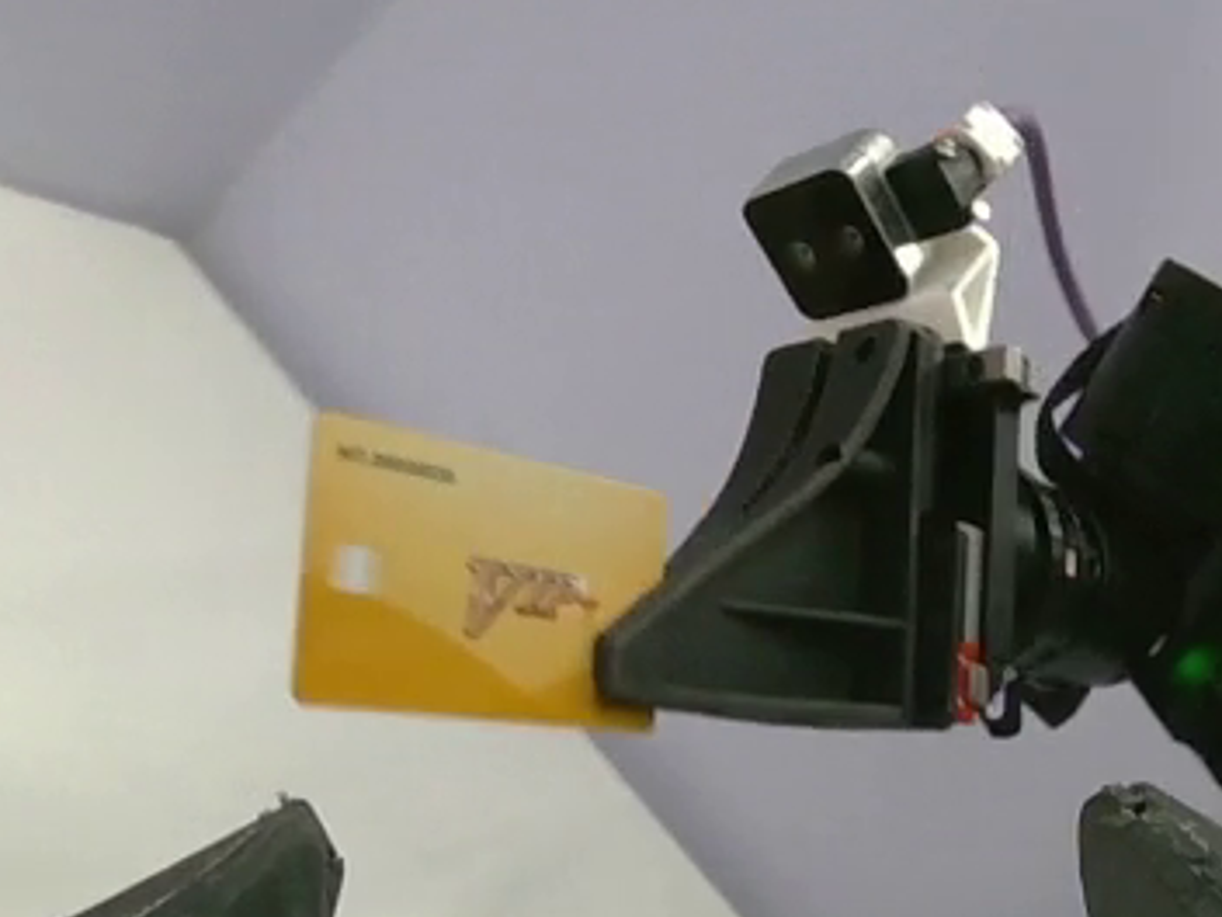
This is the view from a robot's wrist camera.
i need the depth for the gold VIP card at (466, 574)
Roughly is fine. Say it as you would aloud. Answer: Twenty-seven centimetres
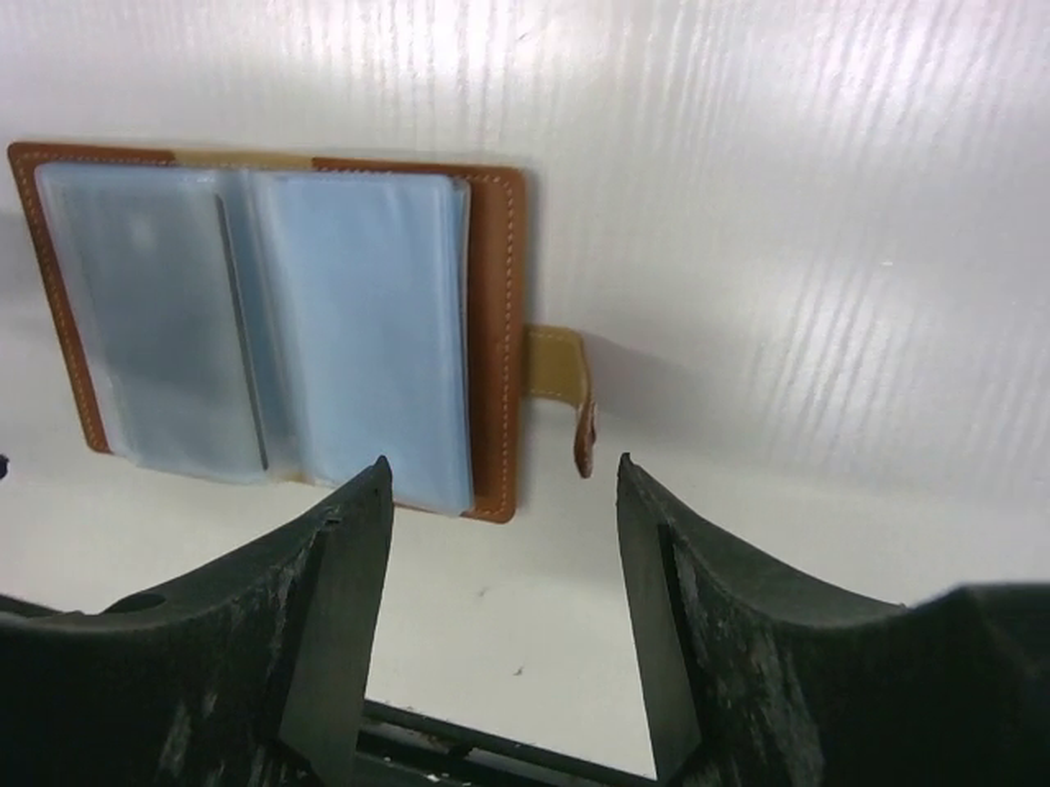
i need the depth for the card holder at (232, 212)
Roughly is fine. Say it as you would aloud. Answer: Seventeen centimetres
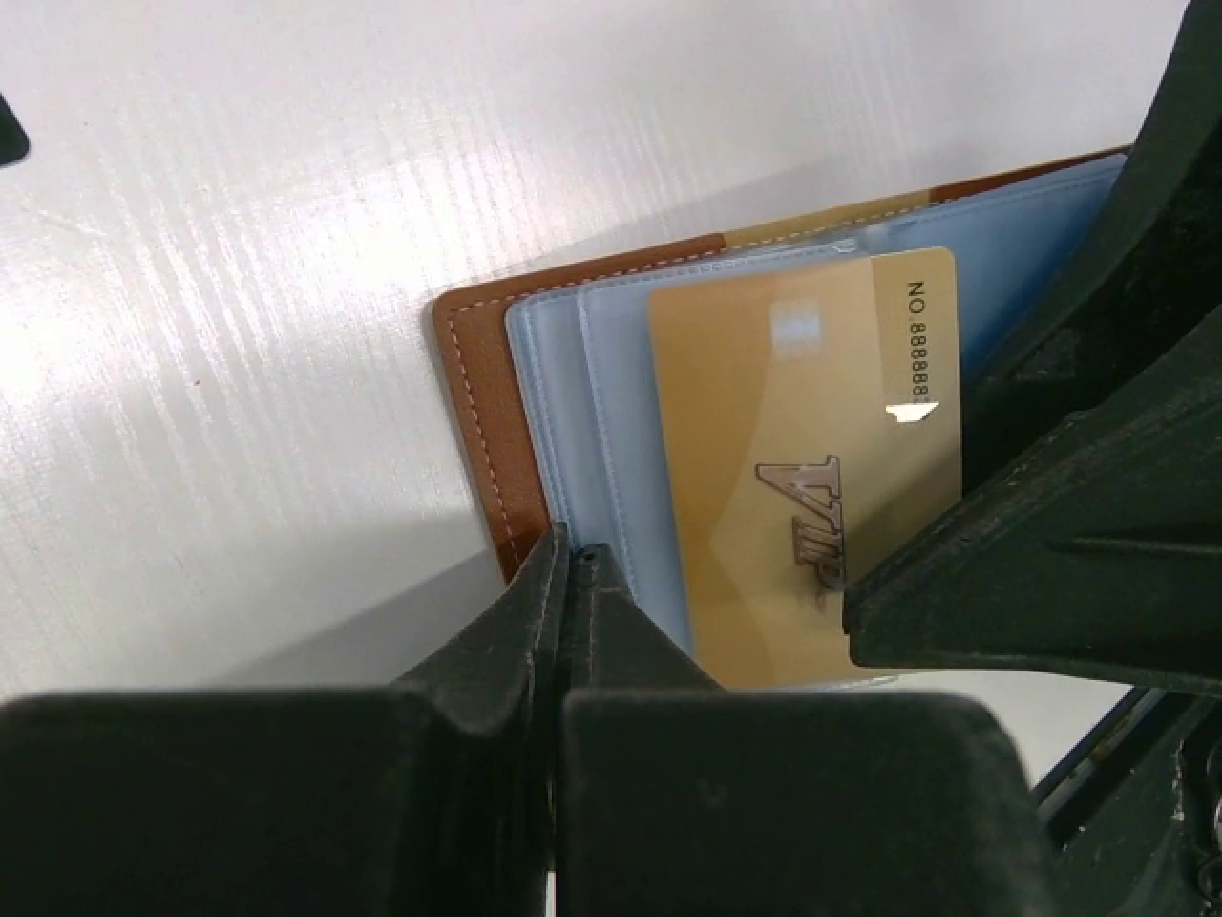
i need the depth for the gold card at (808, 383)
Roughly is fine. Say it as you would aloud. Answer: Thirteen centimetres
